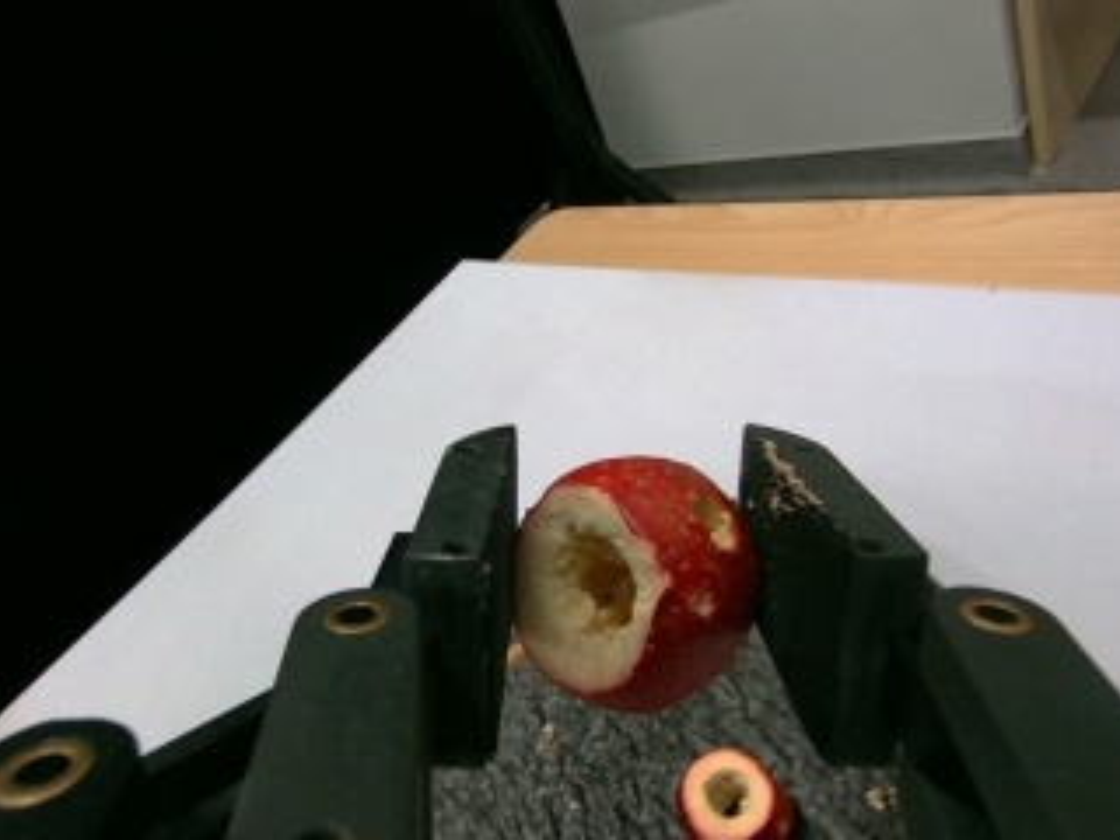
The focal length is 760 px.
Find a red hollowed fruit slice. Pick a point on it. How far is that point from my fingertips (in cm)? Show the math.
Where the fingertips would meet: pixel (625, 464), depth ≈ 11.2 cm
Red hollowed fruit slice: pixel (733, 806), depth ≈ 20.8 cm
Ahead = object depth − fingertip depth = 20.8 − 11.2 = 9.6 cm
Right of the fingertips ≈ 3.7 cm
Down from the fingertips ≈ 10.0 cm
Straight-line distance = √(ahead² + right² + down²) = √(9.6² + 3.7² + 10.0²) = 14.3 cm
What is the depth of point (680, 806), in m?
0.21
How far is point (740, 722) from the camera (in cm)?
23.7
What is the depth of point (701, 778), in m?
0.21
